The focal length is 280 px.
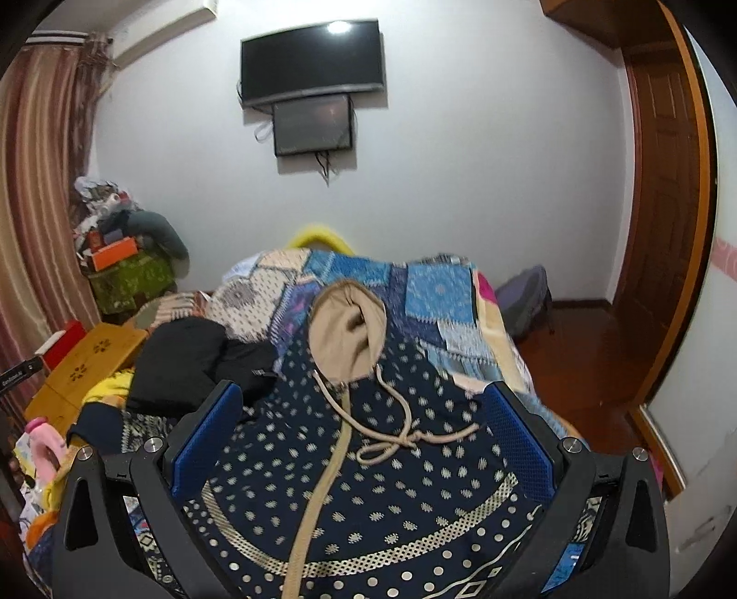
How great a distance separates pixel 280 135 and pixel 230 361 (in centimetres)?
113.9

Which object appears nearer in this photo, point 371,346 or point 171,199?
point 371,346

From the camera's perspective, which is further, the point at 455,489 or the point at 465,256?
the point at 465,256

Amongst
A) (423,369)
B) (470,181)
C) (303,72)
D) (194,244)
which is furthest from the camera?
(194,244)

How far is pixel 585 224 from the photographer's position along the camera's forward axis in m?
1.34

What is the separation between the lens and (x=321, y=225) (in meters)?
1.46

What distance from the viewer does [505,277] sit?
155.0 centimetres

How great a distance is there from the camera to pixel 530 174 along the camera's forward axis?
4.094 ft

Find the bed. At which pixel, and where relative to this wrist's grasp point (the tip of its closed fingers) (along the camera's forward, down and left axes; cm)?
(438, 295), offset (60.4, -6.2, -20.6)

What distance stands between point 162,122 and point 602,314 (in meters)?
3.19

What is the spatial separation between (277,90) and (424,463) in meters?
1.51

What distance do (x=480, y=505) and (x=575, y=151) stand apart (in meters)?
1.85

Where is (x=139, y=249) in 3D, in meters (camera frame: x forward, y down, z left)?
(1.216, -0.306, 1.225)

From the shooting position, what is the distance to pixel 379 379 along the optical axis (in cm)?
34.8

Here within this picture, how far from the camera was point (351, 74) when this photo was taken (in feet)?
3.33

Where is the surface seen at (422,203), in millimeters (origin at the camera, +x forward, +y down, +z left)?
(1380, -520, -321)

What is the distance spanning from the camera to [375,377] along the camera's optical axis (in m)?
0.35

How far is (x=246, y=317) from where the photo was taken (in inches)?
24.19
